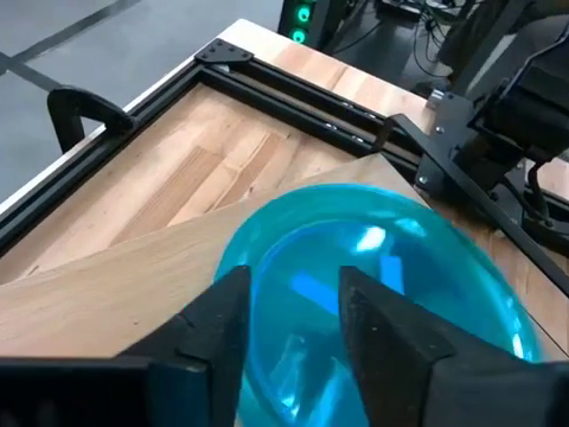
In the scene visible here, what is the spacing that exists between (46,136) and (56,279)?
1531mm

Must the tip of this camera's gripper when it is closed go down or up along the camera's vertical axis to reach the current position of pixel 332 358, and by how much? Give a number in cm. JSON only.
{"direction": "down", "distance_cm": 4.6}

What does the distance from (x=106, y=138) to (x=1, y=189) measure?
1164 mm

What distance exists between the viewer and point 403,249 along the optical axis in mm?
215

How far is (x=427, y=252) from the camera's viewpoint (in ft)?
0.70

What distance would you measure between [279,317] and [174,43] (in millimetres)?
2052

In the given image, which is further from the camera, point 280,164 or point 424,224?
point 280,164

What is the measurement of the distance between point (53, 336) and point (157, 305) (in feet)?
0.14

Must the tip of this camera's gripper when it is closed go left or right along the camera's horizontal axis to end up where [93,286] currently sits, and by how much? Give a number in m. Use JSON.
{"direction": "left", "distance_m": 0.093}

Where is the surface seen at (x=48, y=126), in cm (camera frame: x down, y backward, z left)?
(-34.3, -145.6, 93.2)

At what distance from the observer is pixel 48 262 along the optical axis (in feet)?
1.06

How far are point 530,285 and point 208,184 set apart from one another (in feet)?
1.18

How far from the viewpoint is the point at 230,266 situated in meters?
0.18

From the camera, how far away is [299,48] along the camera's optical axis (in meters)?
0.58

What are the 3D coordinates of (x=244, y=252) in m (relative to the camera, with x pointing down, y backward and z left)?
(0.019, -0.188, 0.020)

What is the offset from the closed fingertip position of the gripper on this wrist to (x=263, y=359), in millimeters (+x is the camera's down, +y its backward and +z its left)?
(44, -56, 13)

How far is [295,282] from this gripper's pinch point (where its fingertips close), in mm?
85

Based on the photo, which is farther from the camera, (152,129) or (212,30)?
(212,30)

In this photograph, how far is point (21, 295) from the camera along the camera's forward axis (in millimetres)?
164

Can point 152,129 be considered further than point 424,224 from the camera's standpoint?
Yes

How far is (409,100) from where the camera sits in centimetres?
56.3

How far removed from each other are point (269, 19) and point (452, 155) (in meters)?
2.07

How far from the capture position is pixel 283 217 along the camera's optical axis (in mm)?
204

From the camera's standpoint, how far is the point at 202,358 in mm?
57

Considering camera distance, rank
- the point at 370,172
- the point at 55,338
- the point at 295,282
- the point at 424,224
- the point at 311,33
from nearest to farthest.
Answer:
the point at 55,338 → the point at 295,282 → the point at 424,224 → the point at 370,172 → the point at 311,33

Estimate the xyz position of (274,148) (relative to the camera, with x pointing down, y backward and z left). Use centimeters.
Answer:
(-7.7, -45.9, 1.3)

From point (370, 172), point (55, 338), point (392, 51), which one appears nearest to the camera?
point (55, 338)
